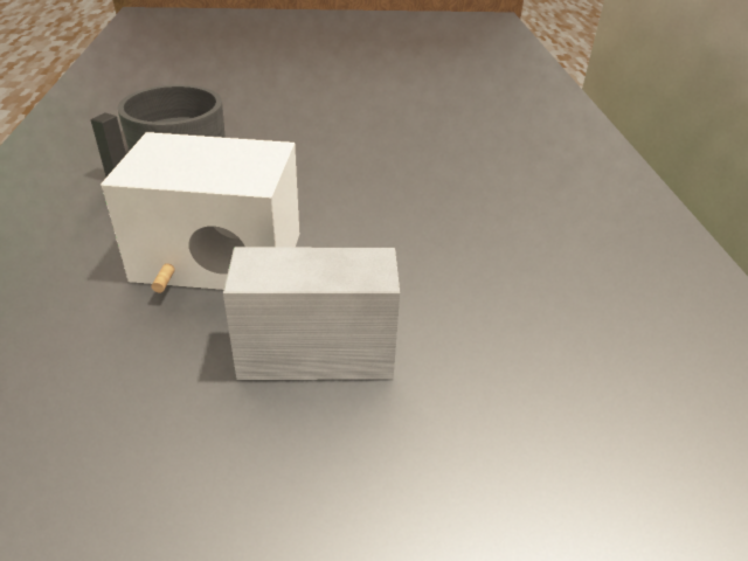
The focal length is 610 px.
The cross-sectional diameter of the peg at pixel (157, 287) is 0.8 cm.
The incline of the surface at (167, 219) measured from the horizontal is 90°.
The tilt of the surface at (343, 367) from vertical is 0°.
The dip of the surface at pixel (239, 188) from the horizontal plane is 1°.
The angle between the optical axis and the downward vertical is 51°.
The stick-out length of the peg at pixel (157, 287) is 1.9 cm.
